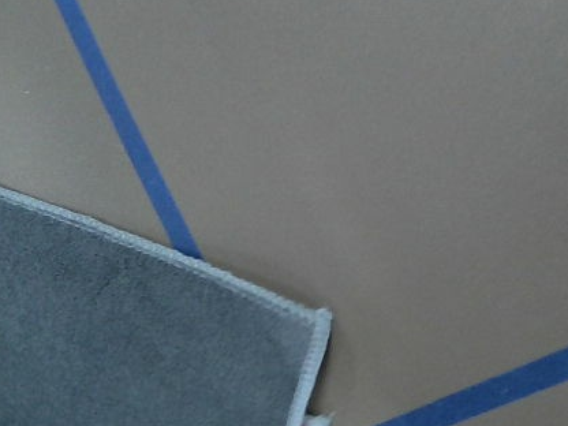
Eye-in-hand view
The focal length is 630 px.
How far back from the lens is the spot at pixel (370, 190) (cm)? ~22.0 centimeters
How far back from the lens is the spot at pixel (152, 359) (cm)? ~25.4 centimeters
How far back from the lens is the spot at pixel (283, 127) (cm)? ~23.3 centimeters
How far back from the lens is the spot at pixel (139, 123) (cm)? ~25.8 centimeters
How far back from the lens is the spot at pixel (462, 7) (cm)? ~21.0 centimeters
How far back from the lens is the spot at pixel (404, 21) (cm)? ~21.7 centimeters
